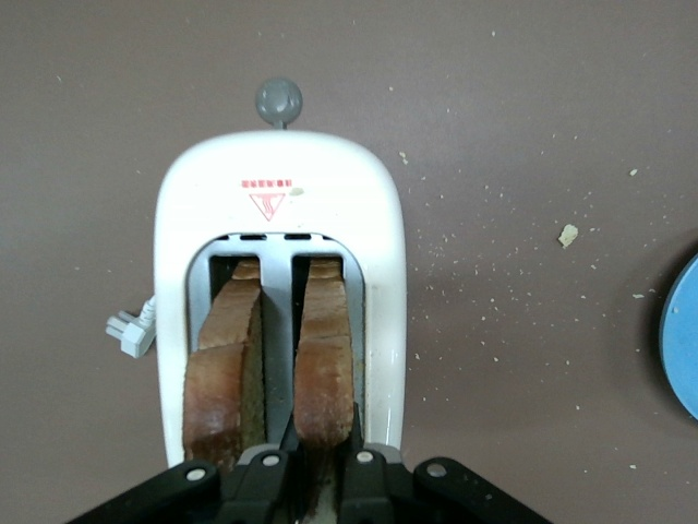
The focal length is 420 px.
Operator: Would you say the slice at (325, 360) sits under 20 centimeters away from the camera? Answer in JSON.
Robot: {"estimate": true}
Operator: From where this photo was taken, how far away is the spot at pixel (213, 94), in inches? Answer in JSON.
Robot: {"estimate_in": 13.9}
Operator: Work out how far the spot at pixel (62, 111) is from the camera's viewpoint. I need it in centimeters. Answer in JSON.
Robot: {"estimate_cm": 35.6}
